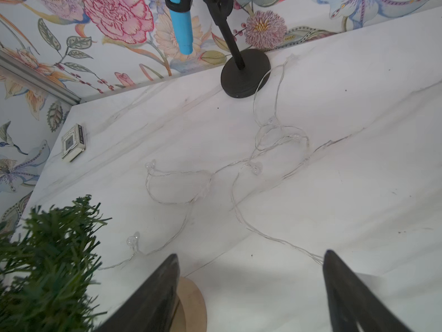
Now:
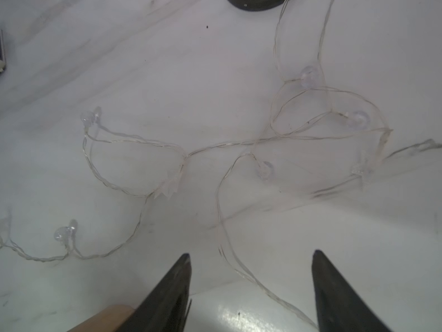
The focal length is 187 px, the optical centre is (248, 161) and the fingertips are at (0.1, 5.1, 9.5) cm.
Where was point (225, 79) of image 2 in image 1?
[229, 131]
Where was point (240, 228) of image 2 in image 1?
[247, 205]
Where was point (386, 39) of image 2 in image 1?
[303, 101]
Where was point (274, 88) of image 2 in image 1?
[255, 131]
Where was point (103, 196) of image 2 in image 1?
[158, 211]
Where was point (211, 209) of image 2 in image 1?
[229, 200]
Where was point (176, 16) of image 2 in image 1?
[199, 105]
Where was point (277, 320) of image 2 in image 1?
[275, 252]
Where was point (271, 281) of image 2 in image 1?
[268, 230]
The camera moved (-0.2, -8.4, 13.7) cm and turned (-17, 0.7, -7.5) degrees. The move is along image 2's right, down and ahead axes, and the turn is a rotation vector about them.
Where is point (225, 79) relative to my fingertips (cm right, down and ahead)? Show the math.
Match in image 1: (229, 131)
Lens distortion: small, but non-square pixels can throw off triangulation
Estimated depth ~ 19.6 cm
Right of the camera ~ -2.4 cm
Down from the camera ~ -7.9 cm
Offset = (right, down, depth) - fingertips = (-2.4, -7.9, 19.6) - (0.1, 5.1, 9.5) = (-2.5, -13.0, 10.1) cm
Between the fingers? no
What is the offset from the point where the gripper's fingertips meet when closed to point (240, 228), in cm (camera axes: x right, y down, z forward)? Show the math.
Match in image 1: (247, 205)
Lens distortion: small
Without the rotation = (247, 205) rotated by (17, -0.7, 7.5) degrees = (243, 148)
Disparity in y = 148 - 228 = -80 px
Pixels from centre = 148 - 161 = -13 px
Depth = (focal length * move down - pixels from centre * move ahead) / disparity = (187 * (-8.4) - (-13) * 13.7) / (-80) = (-1570.8 - (-178.1)) / (-80) = -1392.7 / (-80) = 17.4 cm
Right of the camera ~ -0.7 cm
Down from the camera ~ 5.9 cm
Offset = (right, down, depth) - fingertips = (-0.7, 5.9, 17.4) - (0.1, 5.1, 9.5) = (-0.8, 0.8, 7.9) cm
Between the fingers? no
